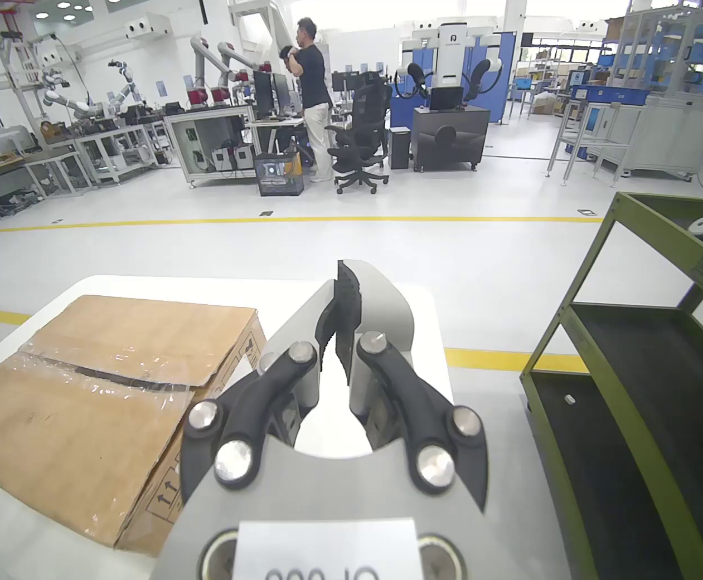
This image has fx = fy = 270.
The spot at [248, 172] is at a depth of 308 cm.
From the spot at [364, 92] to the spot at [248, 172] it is 167 cm.
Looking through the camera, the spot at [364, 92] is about 214 cm away.
